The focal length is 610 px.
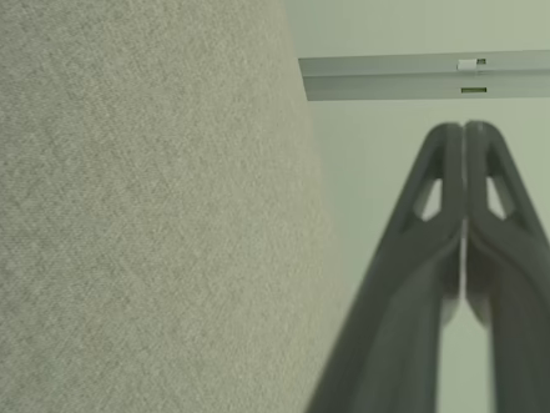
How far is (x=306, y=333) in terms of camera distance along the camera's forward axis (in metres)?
0.47

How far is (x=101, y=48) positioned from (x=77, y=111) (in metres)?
0.03

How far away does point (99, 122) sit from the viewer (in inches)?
9.73

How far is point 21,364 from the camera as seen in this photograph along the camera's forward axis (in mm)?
223

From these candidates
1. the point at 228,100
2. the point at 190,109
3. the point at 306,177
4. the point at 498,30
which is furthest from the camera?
the point at 498,30

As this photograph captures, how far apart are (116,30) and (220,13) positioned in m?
0.09

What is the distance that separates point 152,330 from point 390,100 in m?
0.62

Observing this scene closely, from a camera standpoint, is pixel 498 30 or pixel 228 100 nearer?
pixel 228 100

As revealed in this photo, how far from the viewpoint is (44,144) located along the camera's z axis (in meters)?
0.22

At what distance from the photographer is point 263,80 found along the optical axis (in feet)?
1.29

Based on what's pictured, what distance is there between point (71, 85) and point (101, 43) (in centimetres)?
2.3

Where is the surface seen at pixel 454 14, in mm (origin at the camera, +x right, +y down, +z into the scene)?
(219, -240, 719)

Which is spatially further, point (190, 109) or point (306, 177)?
point (306, 177)

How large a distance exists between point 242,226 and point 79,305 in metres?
0.13

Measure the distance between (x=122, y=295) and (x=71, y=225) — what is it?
0.04 m

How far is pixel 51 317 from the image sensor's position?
0.763 feet

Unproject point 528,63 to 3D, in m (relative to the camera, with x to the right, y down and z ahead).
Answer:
(0.326, -0.184, 0.737)

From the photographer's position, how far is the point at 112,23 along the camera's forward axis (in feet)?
0.82

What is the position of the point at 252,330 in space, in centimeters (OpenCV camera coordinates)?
(-1.0, 6.9, 37.8)

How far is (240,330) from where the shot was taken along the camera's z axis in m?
0.36

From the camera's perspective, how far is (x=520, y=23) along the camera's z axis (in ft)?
2.31

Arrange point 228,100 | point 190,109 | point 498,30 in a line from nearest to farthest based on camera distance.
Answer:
point 190,109
point 228,100
point 498,30
